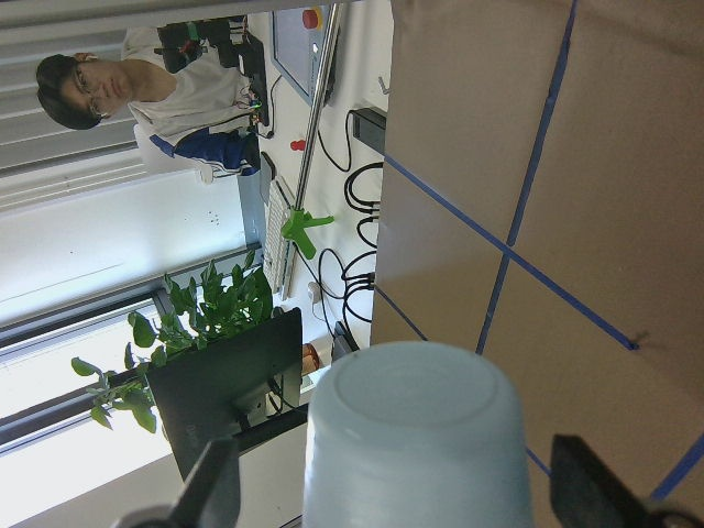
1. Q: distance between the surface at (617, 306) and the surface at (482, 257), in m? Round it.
Looks like 0.17 m.
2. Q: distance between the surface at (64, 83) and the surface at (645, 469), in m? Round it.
Looks like 1.40 m.
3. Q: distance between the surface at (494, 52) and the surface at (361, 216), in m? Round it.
Looks like 0.52 m.
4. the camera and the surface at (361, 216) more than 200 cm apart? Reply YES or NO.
NO
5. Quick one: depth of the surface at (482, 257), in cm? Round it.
About 59 cm.
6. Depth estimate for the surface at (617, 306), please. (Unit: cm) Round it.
Around 45 cm.
